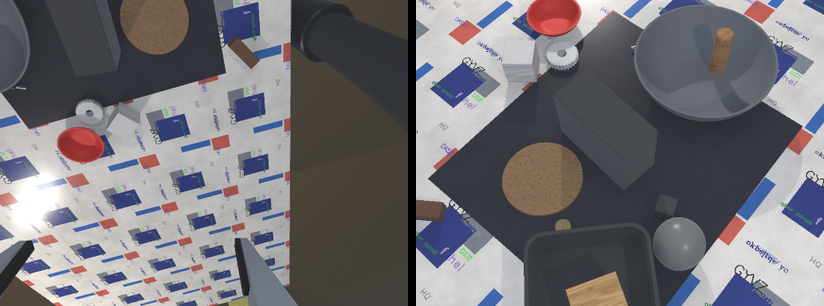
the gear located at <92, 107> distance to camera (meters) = 0.46
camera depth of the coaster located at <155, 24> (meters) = 0.40
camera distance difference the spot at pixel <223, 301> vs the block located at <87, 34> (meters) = 0.72
